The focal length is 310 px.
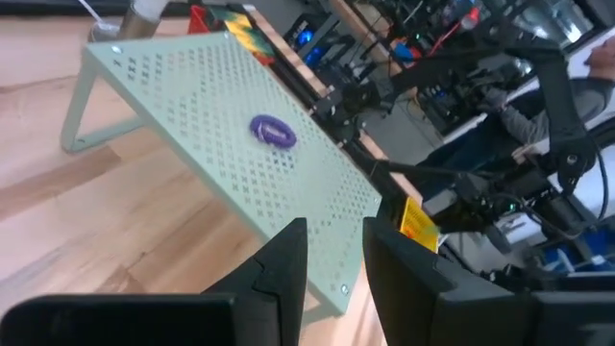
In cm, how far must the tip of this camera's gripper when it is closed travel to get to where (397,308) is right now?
3.8

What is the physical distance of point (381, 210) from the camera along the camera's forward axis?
694 millimetres

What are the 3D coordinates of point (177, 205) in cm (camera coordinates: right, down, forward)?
(-16.4, 3.6, 38.7)

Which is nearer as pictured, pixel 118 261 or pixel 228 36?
pixel 118 261

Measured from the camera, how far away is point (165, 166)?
1.337 ft

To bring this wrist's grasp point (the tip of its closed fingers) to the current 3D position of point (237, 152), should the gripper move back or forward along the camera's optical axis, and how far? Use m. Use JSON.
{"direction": "forward", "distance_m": 0.197}

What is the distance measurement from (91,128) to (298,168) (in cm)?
25.0

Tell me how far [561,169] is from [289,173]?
466 mm

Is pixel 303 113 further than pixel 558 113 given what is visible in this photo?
No

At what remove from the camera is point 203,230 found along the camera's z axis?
1.285 feet

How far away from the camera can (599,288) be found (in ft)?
2.260

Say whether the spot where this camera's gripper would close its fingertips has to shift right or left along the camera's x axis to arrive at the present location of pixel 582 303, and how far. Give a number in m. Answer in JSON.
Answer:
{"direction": "right", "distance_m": 0.021}

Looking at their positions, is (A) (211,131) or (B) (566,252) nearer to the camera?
(A) (211,131)

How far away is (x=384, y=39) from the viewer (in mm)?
2004

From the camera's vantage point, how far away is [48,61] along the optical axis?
0.374m

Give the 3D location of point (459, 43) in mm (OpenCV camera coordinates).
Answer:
(288, -254, 592)

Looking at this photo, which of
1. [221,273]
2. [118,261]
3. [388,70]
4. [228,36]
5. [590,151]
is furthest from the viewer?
[388,70]

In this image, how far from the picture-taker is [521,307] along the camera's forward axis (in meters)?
0.038

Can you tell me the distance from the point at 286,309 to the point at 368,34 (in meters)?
2.099

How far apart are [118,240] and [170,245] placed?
0.053m

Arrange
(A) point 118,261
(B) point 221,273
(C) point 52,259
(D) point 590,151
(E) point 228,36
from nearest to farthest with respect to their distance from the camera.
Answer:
(C) point 52,259, (A) point 118,261, (B) point 221,273, (E) point 228,36, (D) point 590,151

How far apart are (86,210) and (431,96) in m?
2.129

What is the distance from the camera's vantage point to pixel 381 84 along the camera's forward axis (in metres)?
0.677

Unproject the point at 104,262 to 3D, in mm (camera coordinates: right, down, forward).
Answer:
(-199, 84, 299)

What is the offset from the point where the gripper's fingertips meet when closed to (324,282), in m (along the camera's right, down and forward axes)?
(0.004, 0.079, 0.178)

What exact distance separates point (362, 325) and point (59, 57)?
22.11 inches

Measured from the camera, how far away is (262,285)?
61 millimetres
